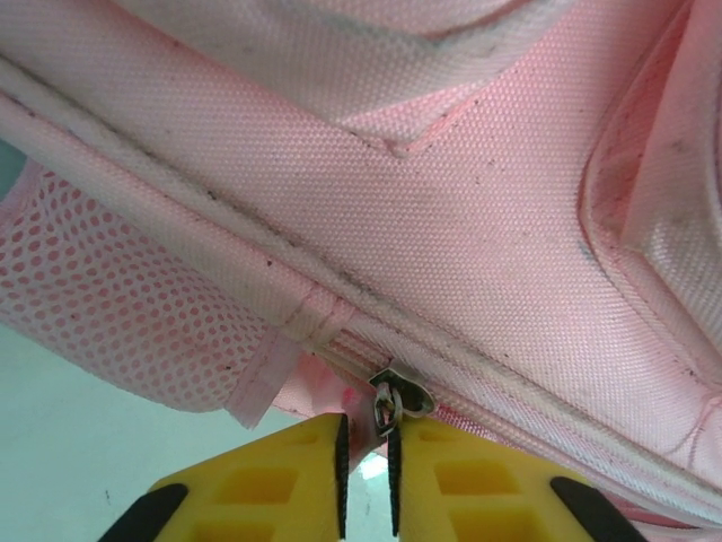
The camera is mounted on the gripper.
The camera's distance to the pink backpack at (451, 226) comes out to 3.2 in.
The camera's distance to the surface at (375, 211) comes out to 3.1 in.
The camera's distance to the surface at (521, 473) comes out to 2.6 in.
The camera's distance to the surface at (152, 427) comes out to 6.7 in.
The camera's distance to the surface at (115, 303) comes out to 3.9 in.
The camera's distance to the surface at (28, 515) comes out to 6.6 in.
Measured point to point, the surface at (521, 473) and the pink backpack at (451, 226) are 1.7 in apart.
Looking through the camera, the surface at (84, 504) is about 6.7 in away.
